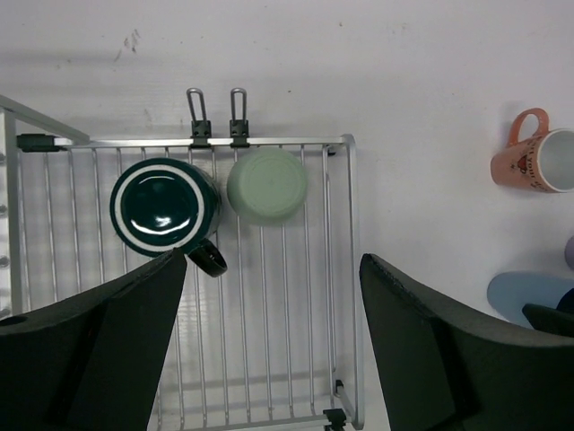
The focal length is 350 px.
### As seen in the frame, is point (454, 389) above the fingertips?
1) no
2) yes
1) no

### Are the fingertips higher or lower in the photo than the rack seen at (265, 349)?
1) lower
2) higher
2) higher

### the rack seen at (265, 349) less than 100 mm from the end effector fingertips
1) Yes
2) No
2) No

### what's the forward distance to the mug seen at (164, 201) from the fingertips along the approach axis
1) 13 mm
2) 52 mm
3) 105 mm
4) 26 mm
3) 105 mm

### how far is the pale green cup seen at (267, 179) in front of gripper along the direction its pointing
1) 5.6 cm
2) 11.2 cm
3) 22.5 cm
2) 11.2 cm

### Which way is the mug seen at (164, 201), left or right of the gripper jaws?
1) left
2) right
1) left

